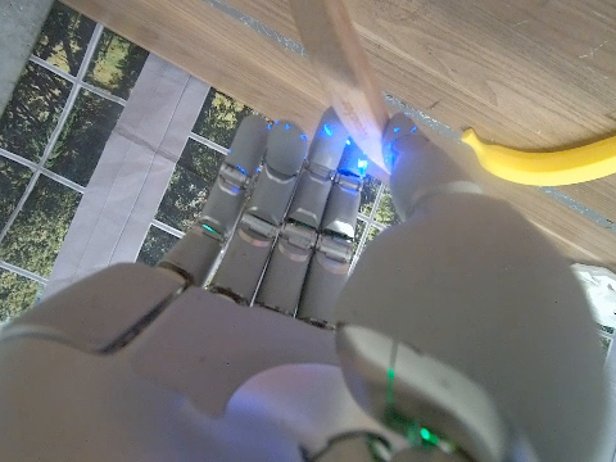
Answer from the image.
Depth to the spot at x=94, y=122, please. Answer: Depth: 617 millimeters.
Next, the distance between the spot at x=250, y=42 and the banana at x=562, y=157. Answer 'NOT_FOUND' if you can't see it. Answer: ~424 millimeters
How far does the spot at x=365, y=221 lie from the point of view of this shot? Answer: The camera is 658 millimeters from the spot at x=365, y=221.
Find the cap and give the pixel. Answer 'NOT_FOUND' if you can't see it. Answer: NOT_FOUND
